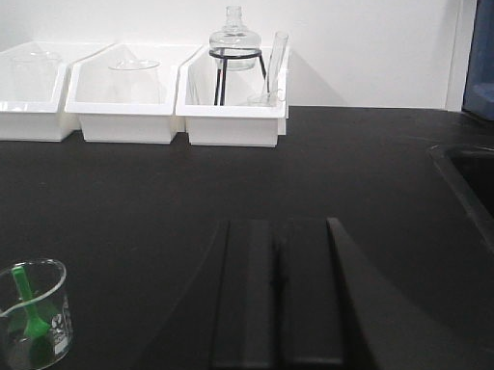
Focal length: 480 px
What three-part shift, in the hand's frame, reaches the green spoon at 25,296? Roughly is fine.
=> 17 centimetres left / 16 centimetres down / 17 centimetres forward.
